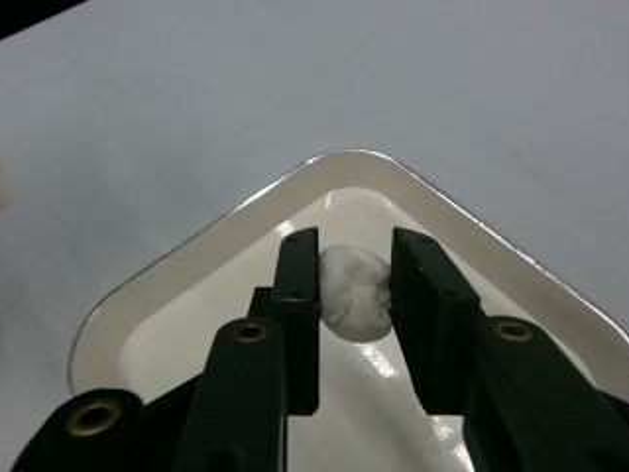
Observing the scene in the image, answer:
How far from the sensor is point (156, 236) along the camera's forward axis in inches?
8.08

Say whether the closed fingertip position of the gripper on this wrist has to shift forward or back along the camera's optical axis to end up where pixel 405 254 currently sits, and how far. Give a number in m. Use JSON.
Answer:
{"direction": "back", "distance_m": 0.022}

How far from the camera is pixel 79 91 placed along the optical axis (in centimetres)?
29.9

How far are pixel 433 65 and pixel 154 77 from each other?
0.183 meters

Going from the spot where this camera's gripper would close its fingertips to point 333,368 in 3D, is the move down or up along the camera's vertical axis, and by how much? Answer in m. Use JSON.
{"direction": "down", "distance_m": 0.040}

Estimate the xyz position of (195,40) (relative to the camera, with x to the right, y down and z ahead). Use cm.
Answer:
(-8.7, -14.3, 31.1)

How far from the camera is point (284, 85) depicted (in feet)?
0.846

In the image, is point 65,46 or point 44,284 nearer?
point 44,284

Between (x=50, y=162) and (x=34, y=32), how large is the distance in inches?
7.63

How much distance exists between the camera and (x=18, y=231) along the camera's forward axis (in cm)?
22.7

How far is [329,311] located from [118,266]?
14.2 cm

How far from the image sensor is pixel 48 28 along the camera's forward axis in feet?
1.217

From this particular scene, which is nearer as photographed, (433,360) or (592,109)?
(433,360)

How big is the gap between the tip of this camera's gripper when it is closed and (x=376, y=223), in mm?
74

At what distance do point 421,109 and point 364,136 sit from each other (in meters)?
0.034

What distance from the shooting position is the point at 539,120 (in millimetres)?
202

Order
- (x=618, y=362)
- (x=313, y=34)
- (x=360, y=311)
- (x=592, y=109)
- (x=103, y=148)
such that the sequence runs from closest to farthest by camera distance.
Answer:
(x=360, y=311)
(x=618, y=362)
(x=592, y=109)
(x=103, y=148)
(x=313, y=34)

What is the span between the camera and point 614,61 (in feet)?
0.708

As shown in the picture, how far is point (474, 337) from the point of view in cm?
7.2

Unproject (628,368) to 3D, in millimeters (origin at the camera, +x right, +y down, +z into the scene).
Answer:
(89, 38, 119)

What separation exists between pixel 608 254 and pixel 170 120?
0.769ft

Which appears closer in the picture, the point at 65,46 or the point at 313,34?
the point at 313,34

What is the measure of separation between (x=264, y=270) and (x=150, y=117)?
0.480ft

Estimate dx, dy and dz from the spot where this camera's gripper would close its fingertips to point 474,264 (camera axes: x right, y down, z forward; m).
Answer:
(0.050, 0.004, 0.046)

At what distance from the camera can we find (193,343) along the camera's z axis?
0.167 meters

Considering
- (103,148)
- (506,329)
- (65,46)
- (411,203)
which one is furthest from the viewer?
(65,46)

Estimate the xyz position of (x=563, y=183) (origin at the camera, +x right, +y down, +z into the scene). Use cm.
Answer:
(10.6, -2.2, 17.9)
